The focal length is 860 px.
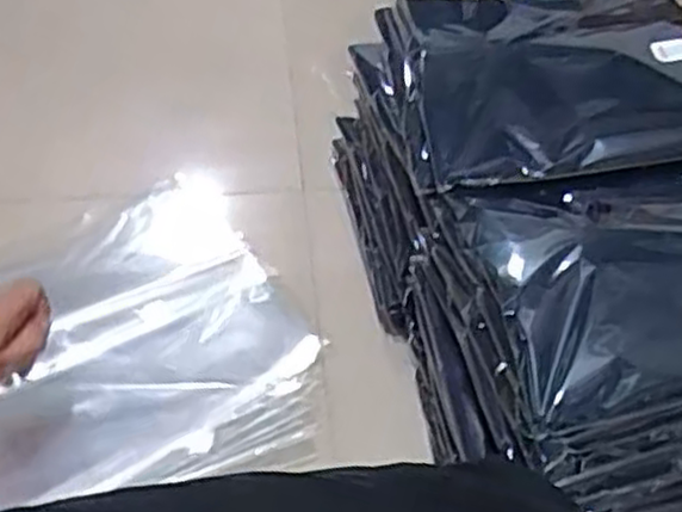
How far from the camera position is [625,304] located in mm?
662

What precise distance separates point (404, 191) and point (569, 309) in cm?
24.7

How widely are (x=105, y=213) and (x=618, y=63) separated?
23.31 inches

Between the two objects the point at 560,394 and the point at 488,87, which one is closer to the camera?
the point at 560,394

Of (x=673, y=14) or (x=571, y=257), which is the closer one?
(x=571, y=257)

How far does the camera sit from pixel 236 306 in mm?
924

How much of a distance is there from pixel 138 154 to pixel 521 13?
23.06 inches

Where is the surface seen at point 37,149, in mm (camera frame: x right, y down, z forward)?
(-389, -136, 1156)

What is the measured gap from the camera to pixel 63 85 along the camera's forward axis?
1.22m

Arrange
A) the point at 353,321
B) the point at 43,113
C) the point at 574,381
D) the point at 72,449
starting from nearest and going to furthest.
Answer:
1. the point at 574,381
2. the point at 72,449
3. the point at 353,321
4. the point at 43,113

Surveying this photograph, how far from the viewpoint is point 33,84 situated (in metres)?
1.20

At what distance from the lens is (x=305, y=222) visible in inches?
39.83

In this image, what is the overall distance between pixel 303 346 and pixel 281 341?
0.076 ft

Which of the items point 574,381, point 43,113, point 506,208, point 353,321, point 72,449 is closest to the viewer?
point 574,381

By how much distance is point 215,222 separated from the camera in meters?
1.01

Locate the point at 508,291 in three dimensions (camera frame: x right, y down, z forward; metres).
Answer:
(0.139, 0.030, 0.704)

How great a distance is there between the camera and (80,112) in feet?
4.00

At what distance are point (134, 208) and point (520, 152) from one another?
1.532 ft

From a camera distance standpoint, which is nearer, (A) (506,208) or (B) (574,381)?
(B) (574,381)

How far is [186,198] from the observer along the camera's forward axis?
3.353 feet

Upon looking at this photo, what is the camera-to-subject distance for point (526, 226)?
729mm

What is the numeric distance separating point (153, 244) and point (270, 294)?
0.17 meters

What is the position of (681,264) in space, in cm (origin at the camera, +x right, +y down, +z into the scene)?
(27.5, 0.7, 67.6)
